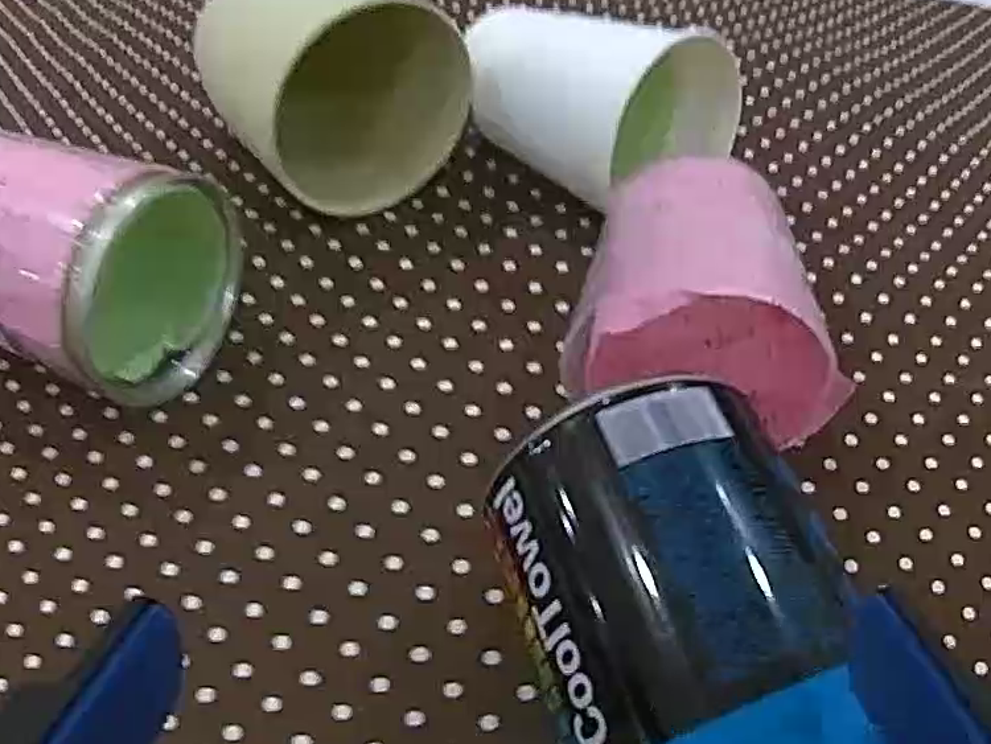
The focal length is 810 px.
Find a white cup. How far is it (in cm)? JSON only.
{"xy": [582, 97], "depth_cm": 24.5}
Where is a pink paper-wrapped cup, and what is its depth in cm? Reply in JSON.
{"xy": [699, 276], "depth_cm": 18.9}
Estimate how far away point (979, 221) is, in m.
0.298
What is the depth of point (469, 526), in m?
0.213
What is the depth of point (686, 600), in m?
0.130
